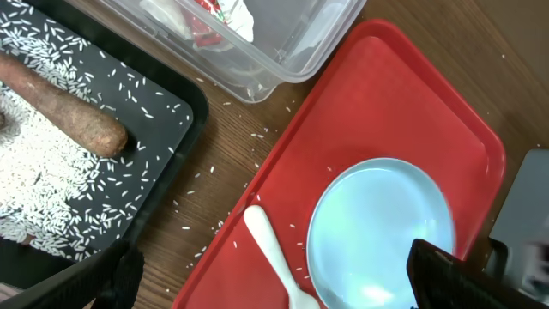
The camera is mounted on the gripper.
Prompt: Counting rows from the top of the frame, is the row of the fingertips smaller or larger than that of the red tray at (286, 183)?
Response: Larger.

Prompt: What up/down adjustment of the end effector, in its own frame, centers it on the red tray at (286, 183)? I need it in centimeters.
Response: Down: 8.3 centimetres.

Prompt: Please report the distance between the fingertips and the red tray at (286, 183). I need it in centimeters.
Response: ~19.8 centimetres.

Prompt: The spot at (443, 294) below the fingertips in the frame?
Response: Yes.

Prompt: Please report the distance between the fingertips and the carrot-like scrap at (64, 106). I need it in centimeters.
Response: ~21.2 centimetres.

